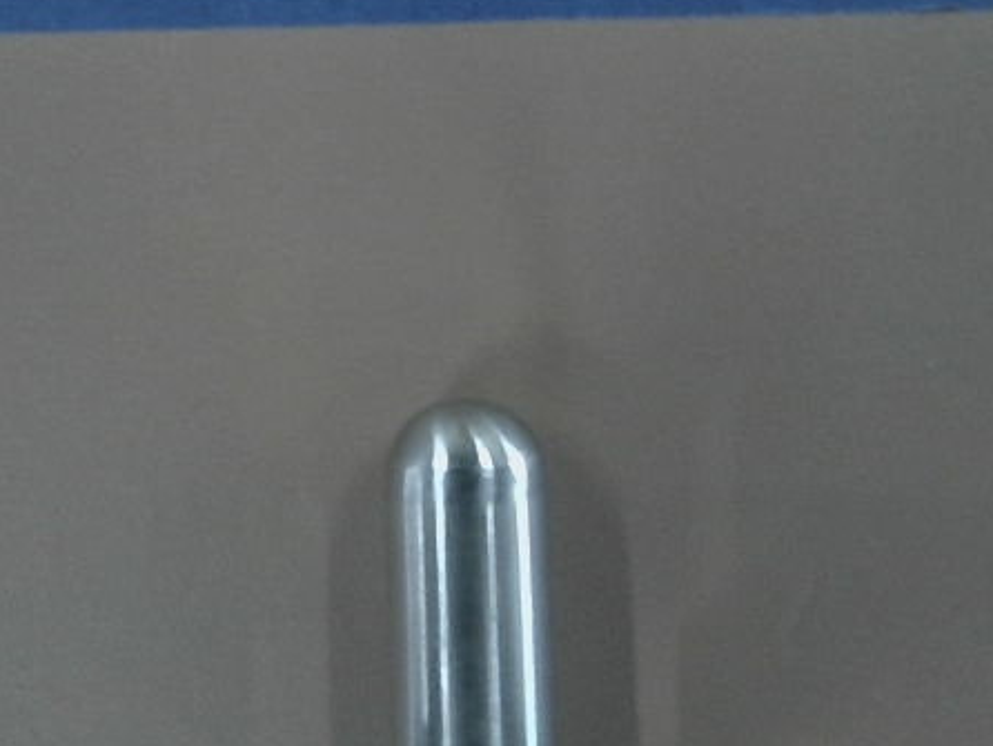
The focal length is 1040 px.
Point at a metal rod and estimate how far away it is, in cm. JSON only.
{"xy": [475, 718], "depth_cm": 15.7}
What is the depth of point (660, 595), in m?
0.166
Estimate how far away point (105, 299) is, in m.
0.173
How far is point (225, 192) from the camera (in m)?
0.171
